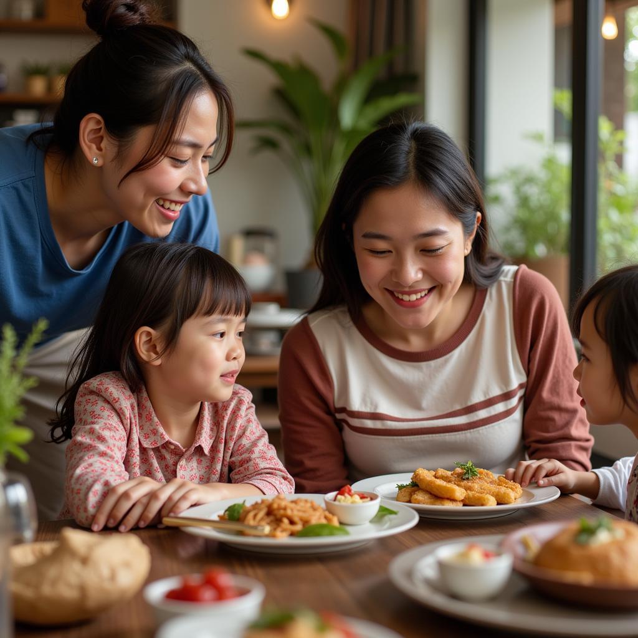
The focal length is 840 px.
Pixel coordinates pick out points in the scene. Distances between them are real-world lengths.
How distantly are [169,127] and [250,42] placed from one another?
413 centimetres

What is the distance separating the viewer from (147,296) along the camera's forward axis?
160 centimetres

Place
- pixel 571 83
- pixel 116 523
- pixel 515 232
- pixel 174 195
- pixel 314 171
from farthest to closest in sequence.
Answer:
1. pixel 314 171
2. pixel 515 232
3. pixel 571 83
4. pixel 174 195
5. pixel 116 523

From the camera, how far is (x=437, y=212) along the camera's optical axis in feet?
5.58

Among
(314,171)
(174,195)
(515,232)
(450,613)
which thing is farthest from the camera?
(314,171)

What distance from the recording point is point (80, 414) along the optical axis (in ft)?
4.99

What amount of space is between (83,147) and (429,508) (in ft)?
3.51

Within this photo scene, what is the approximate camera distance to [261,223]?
5.77m

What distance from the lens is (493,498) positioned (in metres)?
1.32

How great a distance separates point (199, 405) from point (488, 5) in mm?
3616

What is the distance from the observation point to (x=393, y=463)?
1.77 m

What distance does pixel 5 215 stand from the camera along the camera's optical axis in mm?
1845

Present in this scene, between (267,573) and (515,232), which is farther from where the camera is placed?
(515,232)

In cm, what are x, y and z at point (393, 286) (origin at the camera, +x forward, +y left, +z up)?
(171, -15, 7)

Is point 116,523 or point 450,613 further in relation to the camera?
point 116,523

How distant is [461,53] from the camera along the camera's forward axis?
4711mm

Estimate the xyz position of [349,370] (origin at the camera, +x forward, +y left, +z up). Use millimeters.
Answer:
(1820, -67, -111)

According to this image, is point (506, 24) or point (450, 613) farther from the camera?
point (506, 24)

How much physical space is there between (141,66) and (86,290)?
1.91 feet

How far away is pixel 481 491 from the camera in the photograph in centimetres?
135

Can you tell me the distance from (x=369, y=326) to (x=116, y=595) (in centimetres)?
110

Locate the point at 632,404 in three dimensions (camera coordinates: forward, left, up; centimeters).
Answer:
(134, -50, -14)

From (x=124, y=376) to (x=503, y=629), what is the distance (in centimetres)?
95
